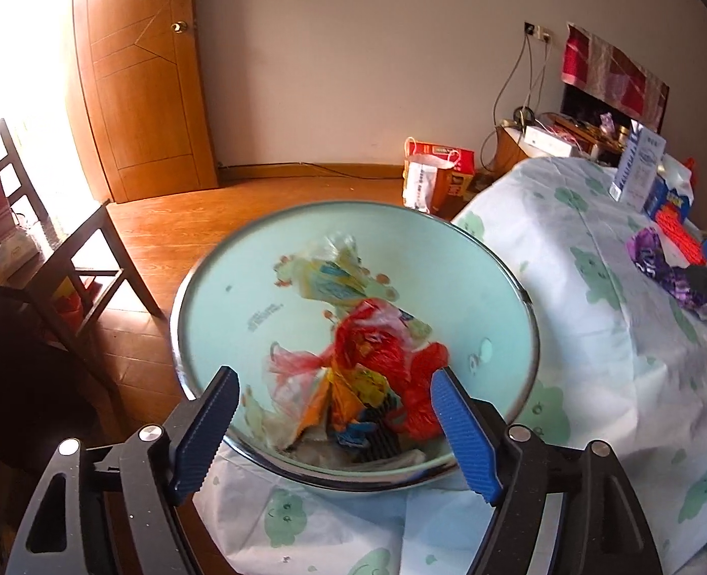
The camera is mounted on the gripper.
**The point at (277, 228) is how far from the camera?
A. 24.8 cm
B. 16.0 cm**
A

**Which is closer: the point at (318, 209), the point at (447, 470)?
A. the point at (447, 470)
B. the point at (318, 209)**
A

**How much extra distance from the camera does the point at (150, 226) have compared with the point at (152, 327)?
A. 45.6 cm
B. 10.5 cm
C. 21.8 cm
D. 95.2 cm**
A

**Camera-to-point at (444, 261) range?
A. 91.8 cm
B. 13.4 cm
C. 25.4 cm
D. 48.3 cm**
C

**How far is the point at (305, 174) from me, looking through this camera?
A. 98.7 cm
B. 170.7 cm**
B

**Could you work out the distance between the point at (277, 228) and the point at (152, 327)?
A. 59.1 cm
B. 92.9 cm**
B

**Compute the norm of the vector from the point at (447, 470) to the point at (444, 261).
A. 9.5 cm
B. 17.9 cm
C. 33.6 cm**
B

